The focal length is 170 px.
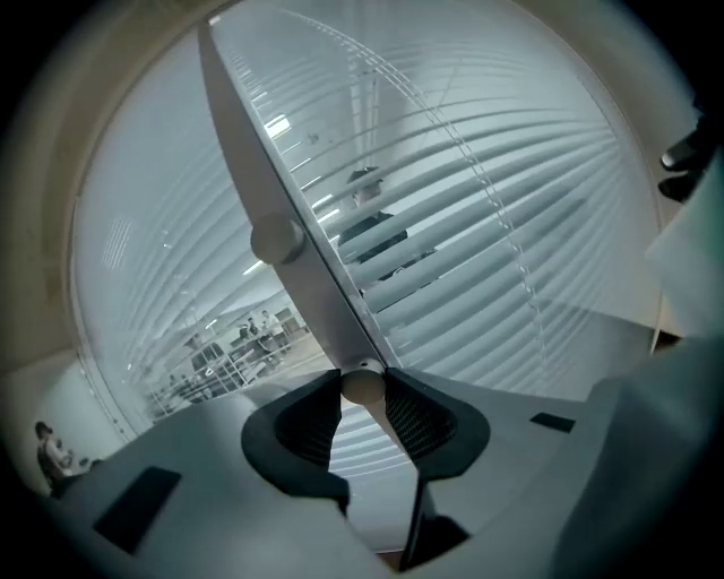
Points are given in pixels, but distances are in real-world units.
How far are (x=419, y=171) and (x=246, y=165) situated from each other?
0.138m

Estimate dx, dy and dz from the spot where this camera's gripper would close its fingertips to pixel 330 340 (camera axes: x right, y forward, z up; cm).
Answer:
(-2.9, 0.0, 1.9)

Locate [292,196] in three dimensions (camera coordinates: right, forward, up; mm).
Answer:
(-51, 112, 69)

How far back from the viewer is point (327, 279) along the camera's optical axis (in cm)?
10.7

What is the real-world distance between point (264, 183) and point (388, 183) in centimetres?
9.6

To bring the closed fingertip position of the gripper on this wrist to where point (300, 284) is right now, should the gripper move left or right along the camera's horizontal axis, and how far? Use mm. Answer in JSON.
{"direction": "left", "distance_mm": 47}

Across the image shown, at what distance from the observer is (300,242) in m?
0.095

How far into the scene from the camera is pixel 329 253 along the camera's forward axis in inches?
4.77

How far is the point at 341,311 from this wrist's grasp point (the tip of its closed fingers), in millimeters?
44

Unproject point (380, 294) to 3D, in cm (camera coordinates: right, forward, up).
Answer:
(1.5, 13.7, -0.5)

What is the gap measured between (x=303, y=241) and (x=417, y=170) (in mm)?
115

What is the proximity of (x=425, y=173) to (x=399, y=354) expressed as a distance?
0.522ft

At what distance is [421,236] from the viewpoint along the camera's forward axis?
13.1cm

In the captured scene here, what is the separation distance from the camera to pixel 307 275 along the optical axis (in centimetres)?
10.3

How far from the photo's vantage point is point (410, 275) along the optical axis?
13.5cm

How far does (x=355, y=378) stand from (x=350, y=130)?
19.2 cm

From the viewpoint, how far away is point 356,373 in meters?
0.093

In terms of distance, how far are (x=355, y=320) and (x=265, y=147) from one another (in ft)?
0.479

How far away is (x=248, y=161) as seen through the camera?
0.094 m

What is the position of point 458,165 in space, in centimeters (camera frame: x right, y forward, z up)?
(8.8, 12.3, 11.2)

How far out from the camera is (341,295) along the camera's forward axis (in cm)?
11.3
